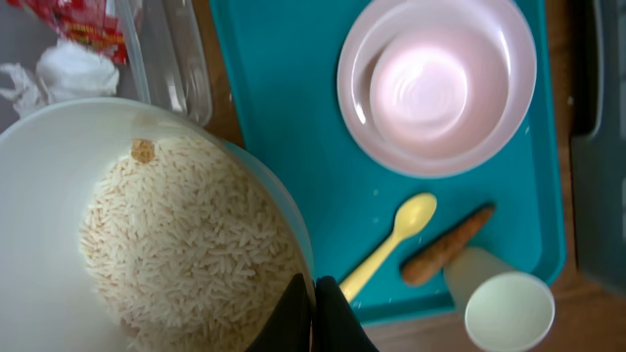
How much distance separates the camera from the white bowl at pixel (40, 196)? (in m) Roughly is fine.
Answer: 0.11 meters.
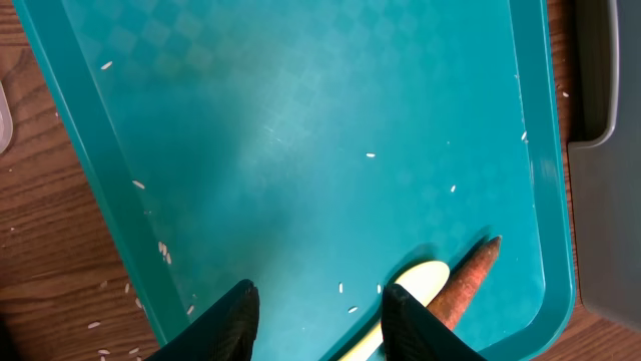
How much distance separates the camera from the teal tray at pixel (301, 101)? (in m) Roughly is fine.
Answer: 0.20 meters.
